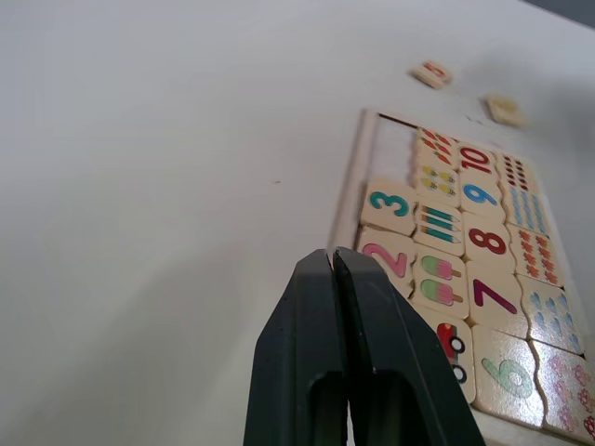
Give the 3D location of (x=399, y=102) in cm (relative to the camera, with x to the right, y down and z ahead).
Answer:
(7.9, -9.0, 28.0)

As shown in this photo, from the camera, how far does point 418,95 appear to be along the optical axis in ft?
0.97

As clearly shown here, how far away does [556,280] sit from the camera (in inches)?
7.47

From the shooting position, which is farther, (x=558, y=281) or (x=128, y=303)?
(x=558, y=281)

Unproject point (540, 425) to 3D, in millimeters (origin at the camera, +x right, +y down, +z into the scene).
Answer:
(94, 78, 138)

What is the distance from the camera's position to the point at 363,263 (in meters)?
0.09

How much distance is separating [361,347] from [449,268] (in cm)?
13.0

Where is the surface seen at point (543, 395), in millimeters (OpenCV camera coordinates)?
(100, 70, 146)

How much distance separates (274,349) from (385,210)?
5.50 inches

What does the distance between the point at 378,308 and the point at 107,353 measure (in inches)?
3.90

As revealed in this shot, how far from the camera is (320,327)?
64 mm

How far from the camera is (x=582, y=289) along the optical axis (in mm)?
196

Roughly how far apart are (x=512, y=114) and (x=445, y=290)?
22.0 cm

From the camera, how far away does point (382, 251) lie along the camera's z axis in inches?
6.89

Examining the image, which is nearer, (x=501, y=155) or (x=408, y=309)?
(x=408, y=309)

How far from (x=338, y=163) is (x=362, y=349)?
6.42 inches

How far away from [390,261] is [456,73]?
25.1cm

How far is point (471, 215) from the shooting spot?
8.15 inches

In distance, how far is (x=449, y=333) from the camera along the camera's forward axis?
0.506 ft

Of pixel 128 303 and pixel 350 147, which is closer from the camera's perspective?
pixel 128 303

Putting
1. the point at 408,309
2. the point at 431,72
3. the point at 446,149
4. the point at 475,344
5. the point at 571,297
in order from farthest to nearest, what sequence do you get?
the point at 431,72 → the point at 446,149 → the point at 571,297 → the point at 475,344 → the point at 408,309

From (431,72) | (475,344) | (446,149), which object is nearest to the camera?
(475,344)

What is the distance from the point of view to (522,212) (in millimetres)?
220
